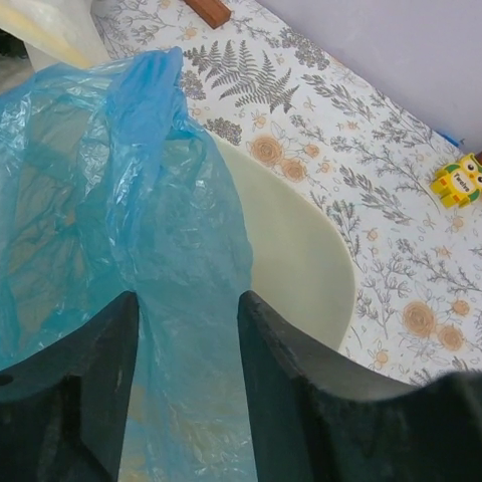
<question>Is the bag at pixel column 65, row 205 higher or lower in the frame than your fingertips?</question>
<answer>higher</answer>
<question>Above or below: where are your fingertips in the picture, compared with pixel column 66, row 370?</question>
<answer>above</answer>
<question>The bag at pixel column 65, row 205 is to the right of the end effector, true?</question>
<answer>no</answer>
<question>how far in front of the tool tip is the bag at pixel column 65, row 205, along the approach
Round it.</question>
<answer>0.07 meters</answer>
